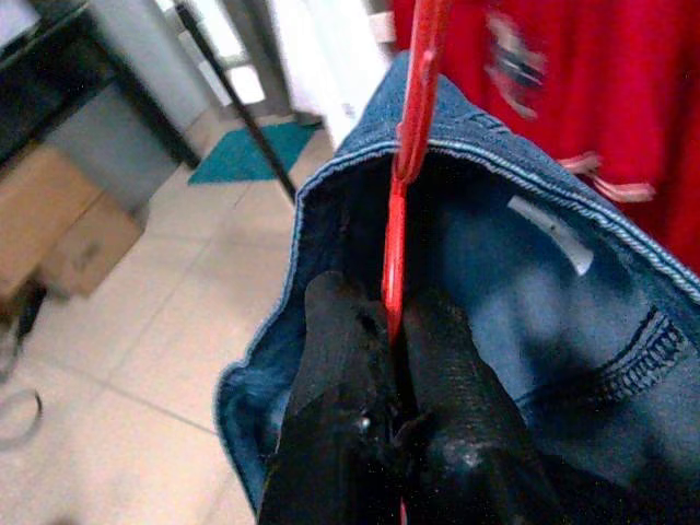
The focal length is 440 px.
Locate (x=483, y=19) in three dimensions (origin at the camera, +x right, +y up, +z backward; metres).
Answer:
(0.127, 0.227, -0.415)

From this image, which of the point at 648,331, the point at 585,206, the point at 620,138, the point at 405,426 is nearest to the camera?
the point at 405,426

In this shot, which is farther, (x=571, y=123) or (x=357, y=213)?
(x=571, y=123)

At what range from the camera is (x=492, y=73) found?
437mm

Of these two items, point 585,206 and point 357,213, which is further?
point 357,213

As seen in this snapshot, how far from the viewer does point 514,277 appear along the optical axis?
0.143 meters

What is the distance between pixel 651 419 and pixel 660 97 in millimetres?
283

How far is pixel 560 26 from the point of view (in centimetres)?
32.8

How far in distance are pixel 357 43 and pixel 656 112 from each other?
0.242 metres

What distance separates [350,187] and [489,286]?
6.9 centimetres

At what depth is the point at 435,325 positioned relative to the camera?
0.076 metres

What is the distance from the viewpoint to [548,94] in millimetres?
377

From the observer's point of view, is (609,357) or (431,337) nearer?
(431,337)

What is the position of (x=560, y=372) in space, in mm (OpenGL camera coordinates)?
(67, -36, -139)

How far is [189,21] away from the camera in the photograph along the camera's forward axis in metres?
0.573

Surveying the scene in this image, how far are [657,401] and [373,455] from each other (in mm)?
103

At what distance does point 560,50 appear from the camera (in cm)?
33.9

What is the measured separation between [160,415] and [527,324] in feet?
3.686

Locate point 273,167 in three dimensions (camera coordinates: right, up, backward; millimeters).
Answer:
(-121, 146, -706)

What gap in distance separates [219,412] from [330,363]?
4.09 inches

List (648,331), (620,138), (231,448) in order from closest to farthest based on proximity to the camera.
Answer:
(648,331), (231,448), (620,138)

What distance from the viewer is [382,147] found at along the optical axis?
89 mm

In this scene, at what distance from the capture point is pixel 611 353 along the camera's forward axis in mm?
125
